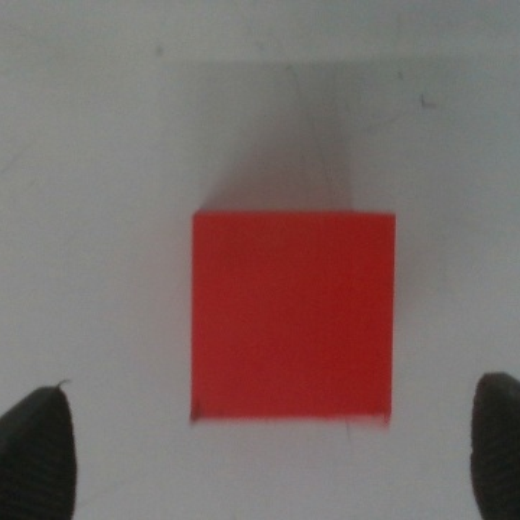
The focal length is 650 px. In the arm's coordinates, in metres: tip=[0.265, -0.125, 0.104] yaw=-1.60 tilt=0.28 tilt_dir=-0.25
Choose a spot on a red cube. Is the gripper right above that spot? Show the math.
Red cube: at (292, 318)
Going straight down, the gripper lands at: (266, 370)
Error right in the picture ≈ 0.007 m
Error up in the picture ≈ 0.011 m
Picture right, in the arm's axes = (cos(yaw), sin(yaw)) = (cos(-1.60), sin(-1.60)) = (-0.029, -1.000)
Picture up, in the arm's axes = (-sin(yaw), cos(yaw)) = (1.000, -0.029)
Move = error right × picture right + error up × picture up = 0.007 × (-0.029, -1.000) + 0.011 × (1.000, -0.029) = (0.011, -0.007) m
Target = tip + move = (0.265, -0.125) + (0.011, -0.007) = (0.276, -0.132) m
Length of the move = √(0.011² + (-0.007)²) = 0.013 m
Lined up (within 0.02 m)? 0.013 < 0.02, so yes
